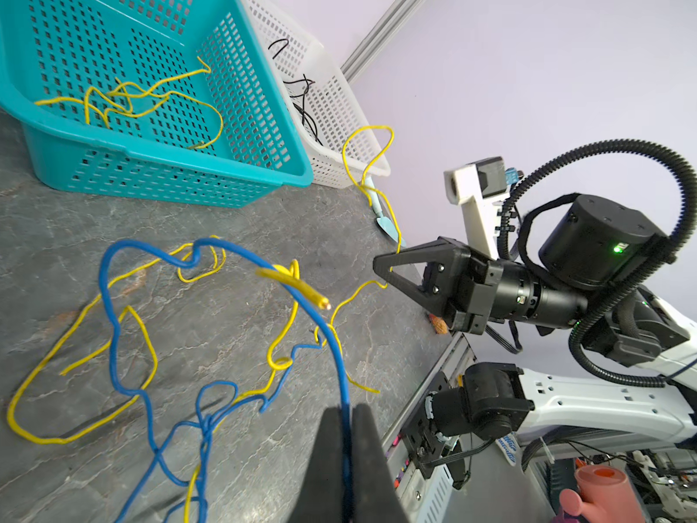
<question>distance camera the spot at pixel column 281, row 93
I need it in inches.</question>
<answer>Around 15.4 in</answer>
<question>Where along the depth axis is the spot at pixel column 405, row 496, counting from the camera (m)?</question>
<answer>Around 0.382 m</answer>
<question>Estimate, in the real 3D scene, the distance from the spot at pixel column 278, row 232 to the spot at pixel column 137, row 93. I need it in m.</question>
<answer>Around 0.227 m</answer>
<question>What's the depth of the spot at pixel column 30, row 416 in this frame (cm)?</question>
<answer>Around 18.0 cm</answer>
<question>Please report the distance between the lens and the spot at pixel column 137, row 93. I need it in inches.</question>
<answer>Around 13.5 in</answer>
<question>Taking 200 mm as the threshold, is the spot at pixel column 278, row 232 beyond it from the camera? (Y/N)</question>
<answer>Y</answer>
